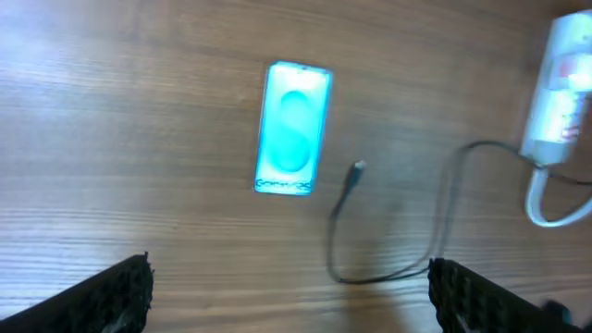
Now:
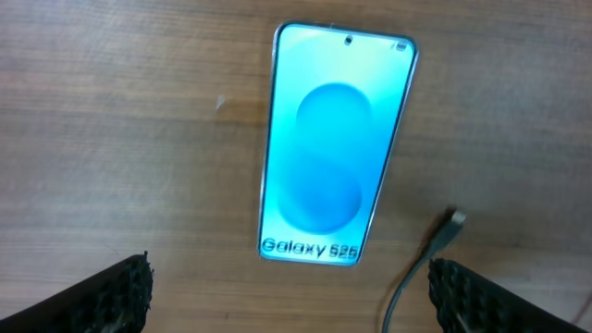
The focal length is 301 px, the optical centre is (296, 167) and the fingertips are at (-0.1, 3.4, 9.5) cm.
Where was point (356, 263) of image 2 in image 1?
[310, 193]
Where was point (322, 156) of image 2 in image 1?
[290, 128]
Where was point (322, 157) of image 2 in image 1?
[290, 129]
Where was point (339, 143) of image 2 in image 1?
[298, 122]
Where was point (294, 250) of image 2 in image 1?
[274, 185]
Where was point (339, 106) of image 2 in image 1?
[297, 103]
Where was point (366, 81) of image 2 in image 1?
[309, 91]
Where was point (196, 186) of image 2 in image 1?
[221, 146]
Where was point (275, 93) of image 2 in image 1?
[267, 95]
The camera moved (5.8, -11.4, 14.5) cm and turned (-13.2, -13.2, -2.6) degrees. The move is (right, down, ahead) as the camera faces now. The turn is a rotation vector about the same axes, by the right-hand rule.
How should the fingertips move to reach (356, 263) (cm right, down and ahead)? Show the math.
Match in image 1: (310, 193)
Lens distortion: small
With the camera's turn undone = (310, 193) rotated by (13.2, 13.2, 2.6) degrees = (383, 125)
Parallax in y = 125 − 263 = -138 px
Pixels from centre = 125 − 167 = -42 px
Depth = (focal length × move down − pixels from centre × move ahead) ÷ parallax = (301 × (-11.4) − (-42) × 14.5) ÷ (-138) = (-3431.4 − (-609)) ÷ (-138) = -2822.4 ÷ (-138) = 20.5 cm
Right of the camera = (x − centre x) × depth ÷ focal length = (356 − 296) × 20.5 ÷ 301 = 4.1 cm
Down from the camera = (y − centre y) × depth ÷ focal length = (263 − 167) × 20.5 ÷ 301 = 6.5 cm
From the fingertips = (right, down, depth) − fingertips = (4.1, 6.5, 20.5) − (-0.1, 3.4, 9.5) = (4.2, 3.1, 11.0) cm
Between the fingers? no
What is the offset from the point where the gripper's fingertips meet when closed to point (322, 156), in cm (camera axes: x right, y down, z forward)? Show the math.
Match in image 1: (290, 128)
Lens distortion: small
With the camera's turn undone = (290, 128) rotated by (13.2, 13.2, 2.6) degrees = (366, 53)
Parallax in y = 53 − 156 = -103 px
Pixels from centre = 53 − 167 = -114 px
Depth = (focal length × move down − pixels from centre × move ahead) ÷ parallax = (301 × (-11.4) − (-114) × 14.5) ÷ (-103) = (-3431.4 − (-1653)) ÷ (-103) = -1778.4 ÷ (-103) = 17.3 cm
Right of the camera = (x − centre x) × depth ÷ focal length = (322 − 296) × 17.3 ÷ 301 = 1.5 cm
Down from the camera = (y − centre y) × depth ÷ focal length = (156 − 167) × 17.3 ÷ 301 = -0.6 cm
From the fingertips = (right, down, depth) − fingertips = (1.5, -0.6, 17.3) − (-0.1, 3.4, 9.5) = (1.6, -4.0, 7.8) cm
Between the fingers? no
